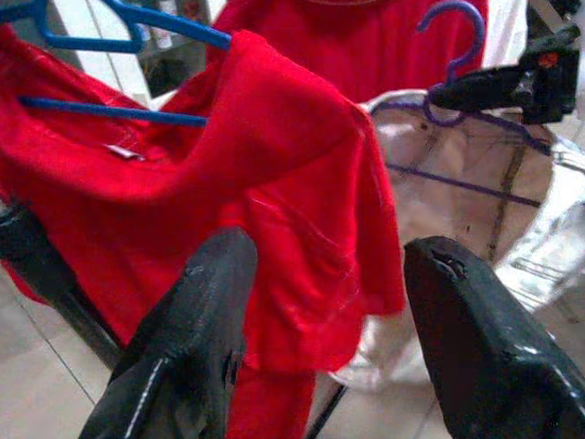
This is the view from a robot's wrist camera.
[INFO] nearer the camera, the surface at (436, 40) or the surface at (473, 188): surface at (473, 188)
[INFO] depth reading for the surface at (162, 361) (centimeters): 6
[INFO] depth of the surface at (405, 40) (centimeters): 51
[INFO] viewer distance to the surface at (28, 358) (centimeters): 92
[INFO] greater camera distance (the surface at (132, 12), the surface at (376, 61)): surface at (376, 61)
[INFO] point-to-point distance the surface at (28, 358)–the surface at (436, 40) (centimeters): 110
